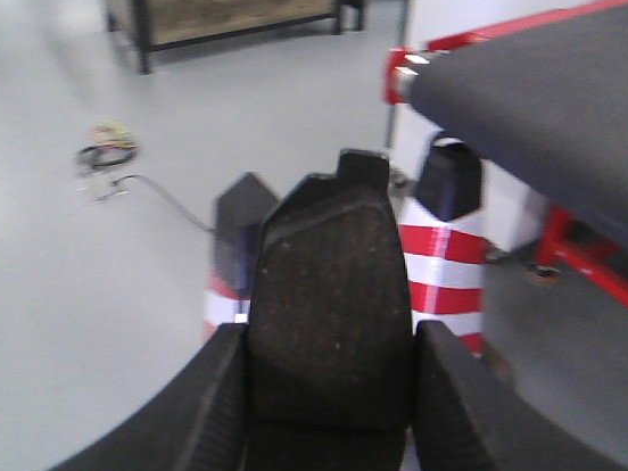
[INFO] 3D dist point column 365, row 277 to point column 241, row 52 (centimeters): 287
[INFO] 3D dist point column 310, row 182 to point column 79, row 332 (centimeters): 146
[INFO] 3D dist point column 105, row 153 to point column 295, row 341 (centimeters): 216
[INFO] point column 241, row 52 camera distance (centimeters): 281
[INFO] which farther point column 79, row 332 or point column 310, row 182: point column 79, row 332
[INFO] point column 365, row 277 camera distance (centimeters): 12
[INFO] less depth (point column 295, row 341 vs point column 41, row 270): point column 295, row 341
